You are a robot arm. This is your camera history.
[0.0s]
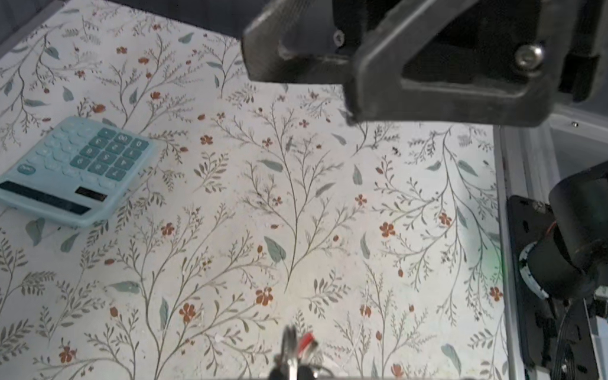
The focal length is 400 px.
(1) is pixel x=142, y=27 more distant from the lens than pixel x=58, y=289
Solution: yes
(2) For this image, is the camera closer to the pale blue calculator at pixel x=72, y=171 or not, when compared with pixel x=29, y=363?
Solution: no
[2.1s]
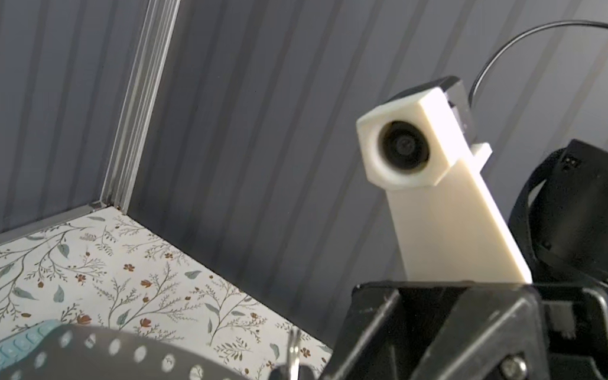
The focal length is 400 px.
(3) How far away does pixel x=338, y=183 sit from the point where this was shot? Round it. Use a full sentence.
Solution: Along the camera's viewing axis, pixel x=338, y=183 is 64cm out.
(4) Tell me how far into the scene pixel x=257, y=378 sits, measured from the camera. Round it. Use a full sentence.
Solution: The range from the camera to pixel x=257, y=378 is 53cm.
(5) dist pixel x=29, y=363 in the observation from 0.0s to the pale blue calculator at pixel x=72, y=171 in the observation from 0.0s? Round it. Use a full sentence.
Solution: The distance from pixel x=29, y=363 in the observation from 0.0s to the pale blue calculator at pixel x=72, y=171 in the observation from 0.0s is 18cm.
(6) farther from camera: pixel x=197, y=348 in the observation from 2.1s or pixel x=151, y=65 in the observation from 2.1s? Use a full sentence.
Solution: Between pixel x=197, y=348 in the observation from 2.1s and pixel x=151, y=65 in the observation from 2.1s, the object deeper in the scene is pixel x=151, y=65 in the observation from 2.1s.
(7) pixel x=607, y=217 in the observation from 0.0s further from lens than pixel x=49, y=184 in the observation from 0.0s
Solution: no
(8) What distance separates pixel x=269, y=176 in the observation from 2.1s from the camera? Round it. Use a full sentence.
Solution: The camera's distance to pixel x=269, y=176 in the observation from 2.1s comes out to 67cm.
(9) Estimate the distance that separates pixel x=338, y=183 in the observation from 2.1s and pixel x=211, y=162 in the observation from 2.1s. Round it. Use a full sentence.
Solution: Going straight from pixel x=338, y=183 in the observation from 2.1s to pixel x=211, y=162 in the observation from 2.1s covers 23cm.
